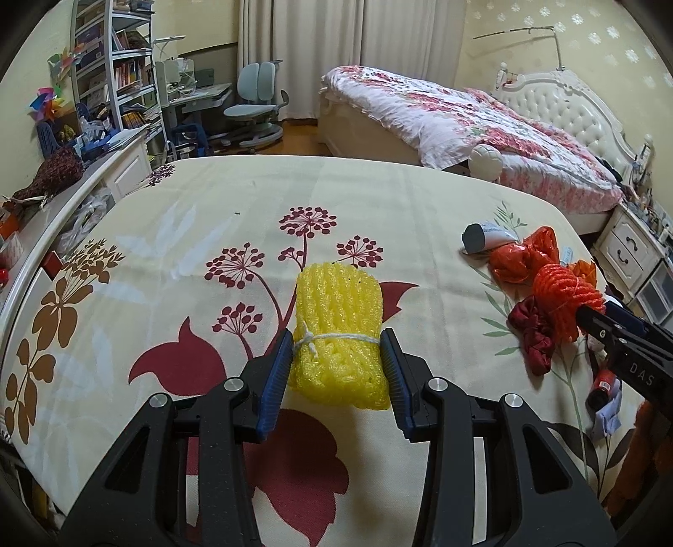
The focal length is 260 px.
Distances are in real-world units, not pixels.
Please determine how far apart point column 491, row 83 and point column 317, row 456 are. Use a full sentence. Measured point to point, point column 491, row 83 and point column 317, row 456 are 3574 mm apart.
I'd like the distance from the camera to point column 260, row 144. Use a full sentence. The camera sees point column 260, row 144 at a depth of 1983 mm.
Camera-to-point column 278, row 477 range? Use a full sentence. Relative to the camera, point column 278, row 477 sits at a depth of 106 mm.
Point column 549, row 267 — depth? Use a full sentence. The range from the camera to point column 549, row 267 is 172 mm.
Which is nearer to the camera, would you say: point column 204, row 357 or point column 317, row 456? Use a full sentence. Between point column 204, row 357 and point column 317, row 456, the lens is nearest to point column 317, row 456.
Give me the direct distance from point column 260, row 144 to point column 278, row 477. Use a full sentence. Measured in 3D, the distance from point column 260, row 144 to point column 278, row 477 is 2322 mm.
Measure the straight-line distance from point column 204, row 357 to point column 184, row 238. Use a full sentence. The segment joining point column 204, row 357 and point column 184, row 238 has a length of 139 mm.
